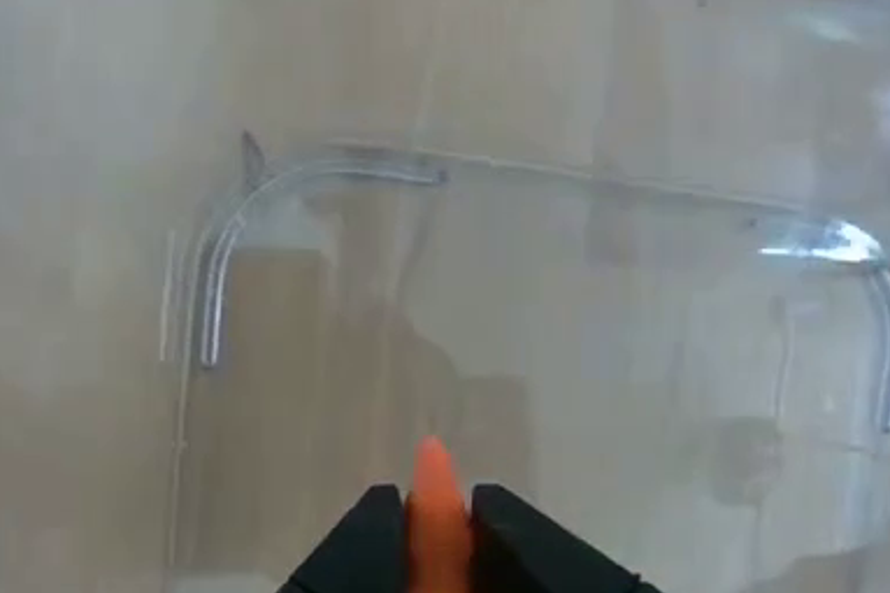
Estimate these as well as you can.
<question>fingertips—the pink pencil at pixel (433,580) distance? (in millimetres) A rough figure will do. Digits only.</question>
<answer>16</answer>
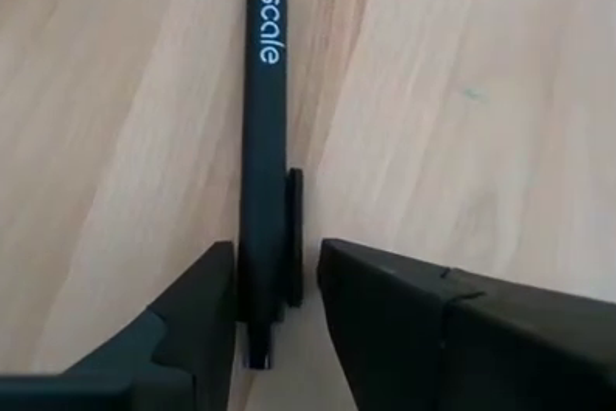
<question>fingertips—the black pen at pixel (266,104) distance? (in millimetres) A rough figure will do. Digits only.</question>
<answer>36</answer>
